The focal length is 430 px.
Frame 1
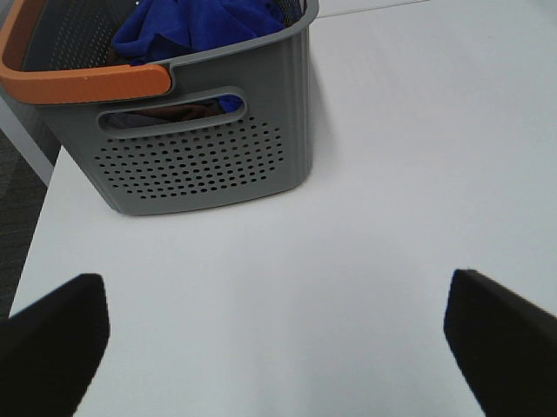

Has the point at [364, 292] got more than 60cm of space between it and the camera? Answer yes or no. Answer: no
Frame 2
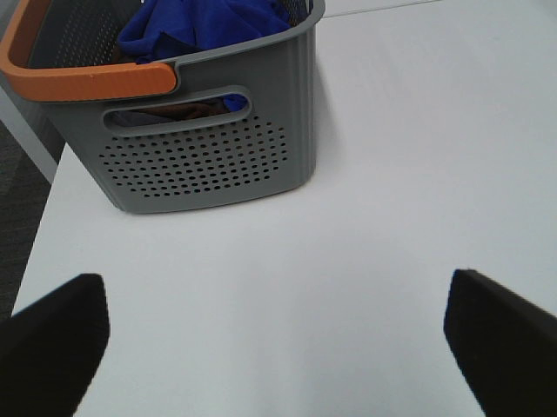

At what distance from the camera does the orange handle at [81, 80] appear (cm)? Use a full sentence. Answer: From the lens, the orange handle at [81, 80] is about 31.2cm away.
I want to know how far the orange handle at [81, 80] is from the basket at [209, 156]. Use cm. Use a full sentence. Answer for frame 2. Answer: The distance separating the orange handle at [81, 80] and the basket at [209, 156] is roughly 12.4cm.
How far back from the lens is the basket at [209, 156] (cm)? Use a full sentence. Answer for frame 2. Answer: The basket at [209, 156] is at a depth of 39.6cm.
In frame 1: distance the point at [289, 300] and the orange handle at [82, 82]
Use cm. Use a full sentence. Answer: Between the point at [289, 300] and the orange handle at [82, 82], the distance is 24.4cm.
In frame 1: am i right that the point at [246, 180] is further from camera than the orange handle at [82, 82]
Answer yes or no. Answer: yes
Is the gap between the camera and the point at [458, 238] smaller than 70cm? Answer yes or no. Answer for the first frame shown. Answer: yes
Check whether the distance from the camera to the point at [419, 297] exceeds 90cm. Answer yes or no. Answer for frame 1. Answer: no
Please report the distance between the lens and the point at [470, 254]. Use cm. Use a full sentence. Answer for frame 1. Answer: From the lens, the point at [470, 254] is about 39.6cm away.
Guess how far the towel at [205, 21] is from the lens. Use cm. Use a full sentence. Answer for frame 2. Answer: Along the camera's viewing axis, the towel at [205, 21] is 53.7cm out.
